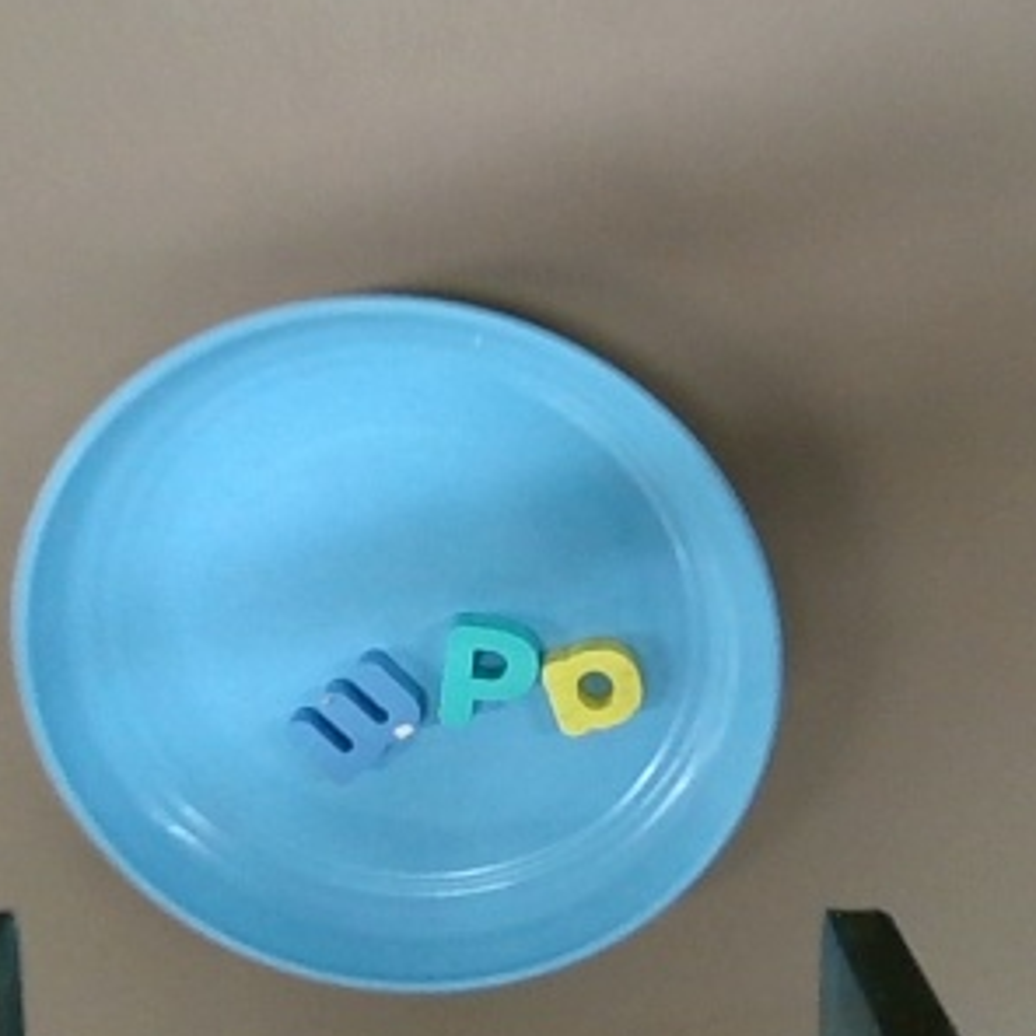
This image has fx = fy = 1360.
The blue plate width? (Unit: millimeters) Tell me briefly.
To fit around the blue plate, the fingers should spread 197 mm.

